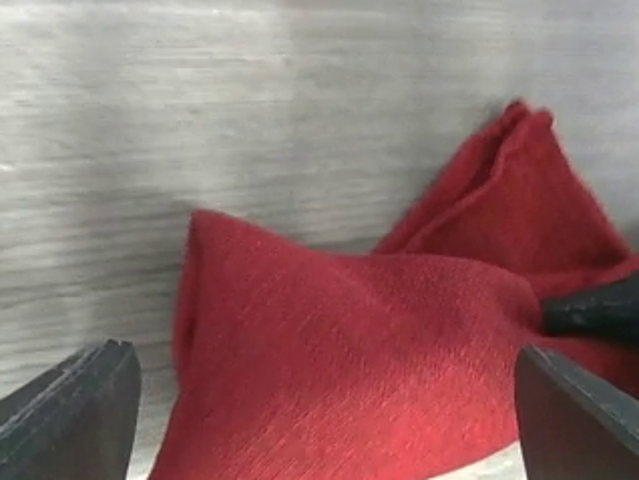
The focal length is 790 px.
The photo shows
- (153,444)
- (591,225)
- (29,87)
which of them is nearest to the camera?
(29,87)

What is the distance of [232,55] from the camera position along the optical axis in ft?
0.641

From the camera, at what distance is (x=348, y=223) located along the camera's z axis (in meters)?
0.221

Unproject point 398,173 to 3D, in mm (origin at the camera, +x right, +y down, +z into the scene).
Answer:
(23, -19, 226)

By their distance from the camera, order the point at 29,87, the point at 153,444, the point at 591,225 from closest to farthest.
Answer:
the point at 29,87 → the point at 153,444 → the point at 591,225

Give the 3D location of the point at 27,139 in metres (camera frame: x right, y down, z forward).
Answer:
(-0.064, -0.022, 0.174)

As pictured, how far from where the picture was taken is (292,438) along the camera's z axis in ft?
0.532

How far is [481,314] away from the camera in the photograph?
0.203 meters

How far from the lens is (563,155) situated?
0.814 ft

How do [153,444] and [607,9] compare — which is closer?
[153,444]

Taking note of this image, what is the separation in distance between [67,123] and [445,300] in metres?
0.099

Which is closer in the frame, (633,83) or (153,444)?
(153,444)

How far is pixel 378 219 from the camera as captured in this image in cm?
22.6

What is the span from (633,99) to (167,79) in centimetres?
16.9

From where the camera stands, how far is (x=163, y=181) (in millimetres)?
192

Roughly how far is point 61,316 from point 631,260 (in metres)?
0.182

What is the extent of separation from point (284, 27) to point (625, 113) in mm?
135

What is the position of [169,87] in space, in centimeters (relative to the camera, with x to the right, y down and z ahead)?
(-3.5, -3.6, 18.9)

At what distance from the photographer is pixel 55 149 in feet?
0.583

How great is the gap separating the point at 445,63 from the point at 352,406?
0.110 metres

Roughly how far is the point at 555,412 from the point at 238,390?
68mm

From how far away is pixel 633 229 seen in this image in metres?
0.285

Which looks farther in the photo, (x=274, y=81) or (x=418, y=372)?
(x=274, y=81)
